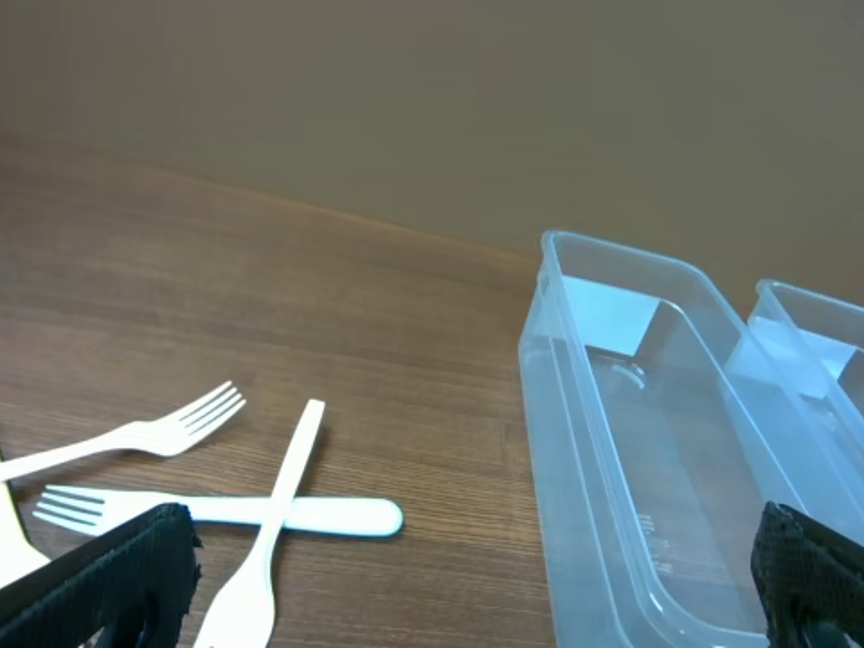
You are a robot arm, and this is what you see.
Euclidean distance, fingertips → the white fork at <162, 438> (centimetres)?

26.2

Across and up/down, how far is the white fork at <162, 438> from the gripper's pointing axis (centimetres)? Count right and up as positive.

[-16.3, -11.2]

